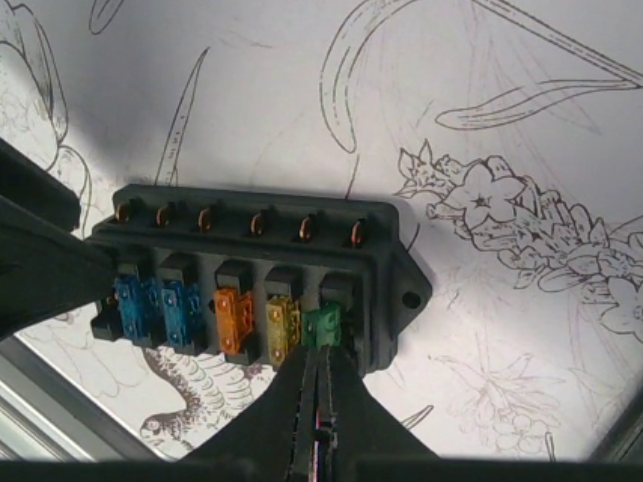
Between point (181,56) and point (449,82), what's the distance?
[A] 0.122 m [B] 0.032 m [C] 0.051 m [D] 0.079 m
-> D
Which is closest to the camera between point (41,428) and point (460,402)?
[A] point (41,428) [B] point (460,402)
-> B
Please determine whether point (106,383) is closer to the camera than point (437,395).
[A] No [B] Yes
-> A
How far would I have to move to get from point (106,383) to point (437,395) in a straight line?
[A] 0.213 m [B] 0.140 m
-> B
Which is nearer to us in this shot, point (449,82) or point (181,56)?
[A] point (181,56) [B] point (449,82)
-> B
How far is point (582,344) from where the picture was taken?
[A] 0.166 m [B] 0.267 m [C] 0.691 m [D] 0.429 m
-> A
